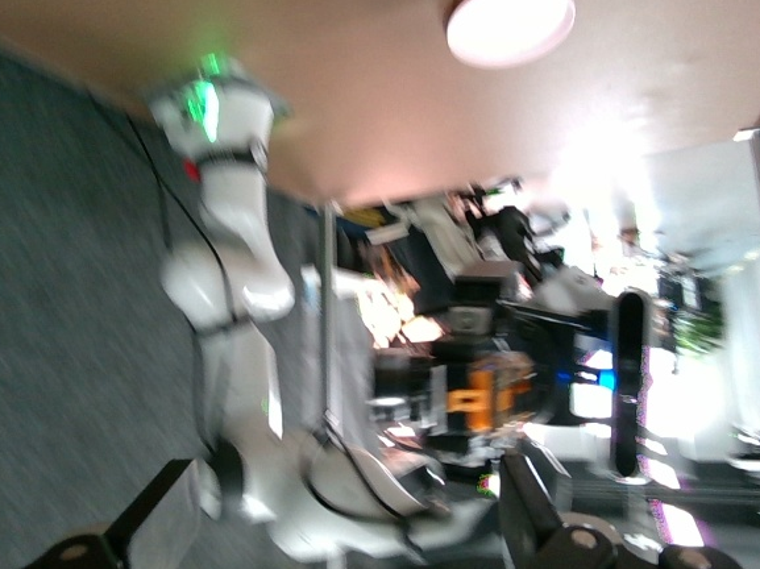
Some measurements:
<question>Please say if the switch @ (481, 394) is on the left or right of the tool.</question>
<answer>The switch @ (481, 394)? right.</answer>
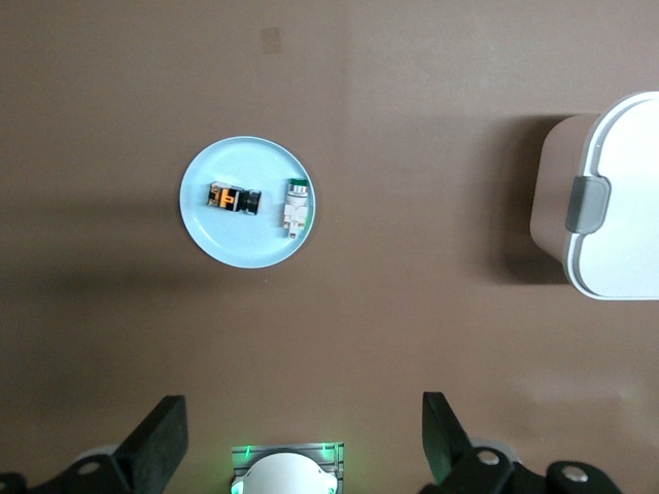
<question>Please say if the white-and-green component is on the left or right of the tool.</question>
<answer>The white-and-green component? left.</answer>
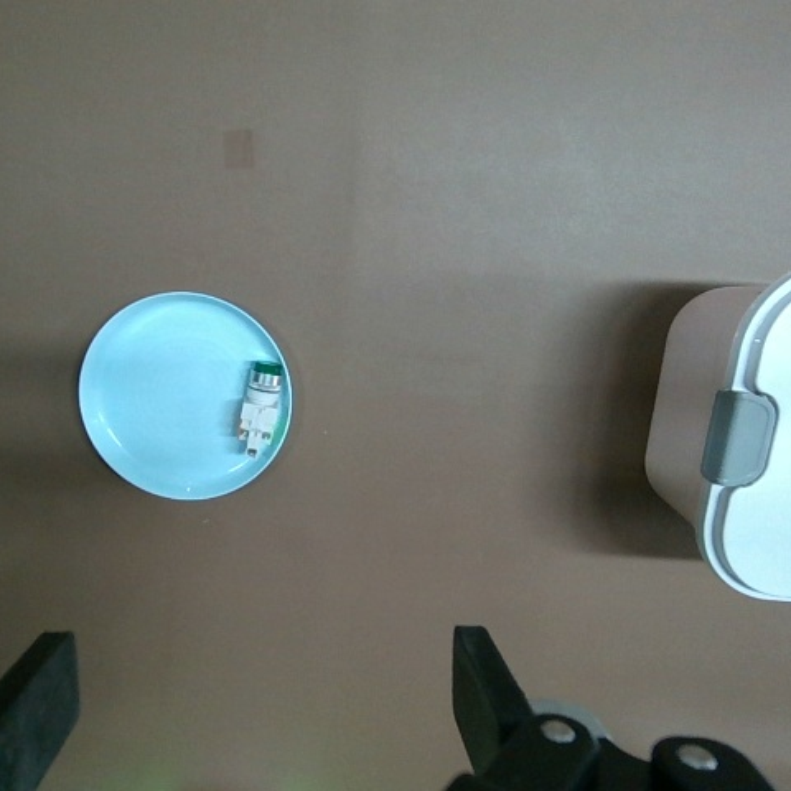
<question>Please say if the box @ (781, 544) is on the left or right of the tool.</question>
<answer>The box @ (781, 544)? right.</answer>
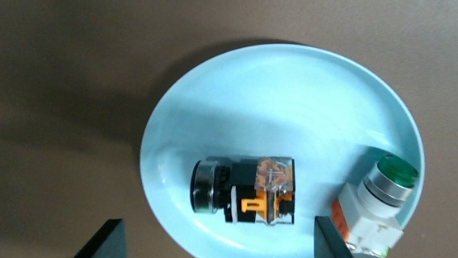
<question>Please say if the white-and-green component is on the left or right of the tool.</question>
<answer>The white-and-green component? right.</answer>
